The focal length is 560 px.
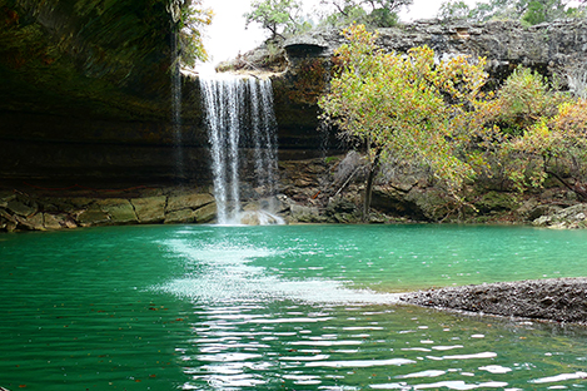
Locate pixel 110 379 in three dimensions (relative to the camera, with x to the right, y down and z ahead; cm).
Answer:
(-141, 141, 425)

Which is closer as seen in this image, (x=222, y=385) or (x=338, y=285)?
(x=222, y=385)

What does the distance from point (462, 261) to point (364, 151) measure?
20397 mm

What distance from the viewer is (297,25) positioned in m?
48.7

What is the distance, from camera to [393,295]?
805 centimetres

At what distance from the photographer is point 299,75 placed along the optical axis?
28772 millimetres

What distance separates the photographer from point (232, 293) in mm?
8232

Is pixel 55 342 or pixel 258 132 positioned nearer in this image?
pixel 55 342

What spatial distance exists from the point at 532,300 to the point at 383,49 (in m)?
24.0

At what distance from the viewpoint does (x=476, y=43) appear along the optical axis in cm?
3100

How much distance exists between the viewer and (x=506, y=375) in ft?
14.5

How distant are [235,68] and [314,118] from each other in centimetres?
569

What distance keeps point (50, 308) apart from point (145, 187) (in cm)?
2196

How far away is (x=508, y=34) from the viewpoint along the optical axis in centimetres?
3150

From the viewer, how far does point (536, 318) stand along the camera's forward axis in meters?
6.46

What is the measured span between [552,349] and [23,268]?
930 centimetres

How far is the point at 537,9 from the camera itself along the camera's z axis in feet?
155

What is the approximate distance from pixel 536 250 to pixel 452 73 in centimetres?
1376

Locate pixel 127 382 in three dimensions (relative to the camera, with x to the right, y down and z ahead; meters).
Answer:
(-1.26, 1.41, 4.17)

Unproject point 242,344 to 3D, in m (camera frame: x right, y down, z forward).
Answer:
(-0.49, 1.42, 5.35)

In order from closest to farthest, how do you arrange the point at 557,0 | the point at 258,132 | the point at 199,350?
the point at 199,350 < the point at 258,132 < the point at 557,0

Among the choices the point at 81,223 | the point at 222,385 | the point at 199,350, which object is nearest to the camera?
the point at 222,385

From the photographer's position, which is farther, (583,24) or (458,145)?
(583,24)
